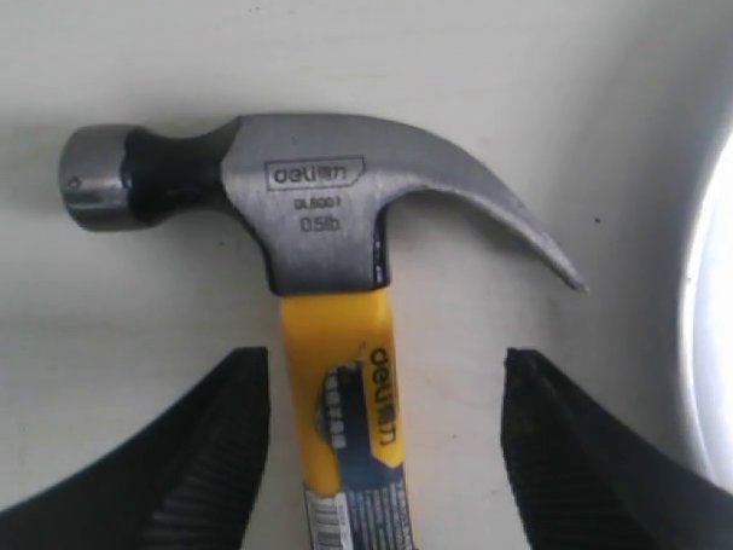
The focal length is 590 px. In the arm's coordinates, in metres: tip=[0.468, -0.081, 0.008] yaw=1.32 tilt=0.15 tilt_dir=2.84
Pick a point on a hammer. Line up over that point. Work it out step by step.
Hammer: pixel (315, 212)
Spot straight below the gripper: (392, 382)
Error right in the picture ≈ -0.015 m
Error up in the picture ≈ 0.037 m
Picture right, in the arm's axes = (cos(yaw), sin(yaw)) = (cos(1.32), sin(1.32)) = (0.248, 0.969)
Picture up, in the arm's axes = (-sin(yaw), cos(yaw)) = (-0.969, 0.248)
Move = error right · picture right + error up · picture up = -0.015 · (0.248, 0.969) + 0.037 · (-0.969, 0.248) = (-0.040, -0.005) m
Goal = tip + move = (0.468, -0.081) + (-0.040, -0.005) = (0.428, -0.086) m
Distance to move = √((-0.040)² + (-0.005)²) = 0.040 m
Lined up before the move (within 0.02 m)? 0.040 ≥ 0.02, so no
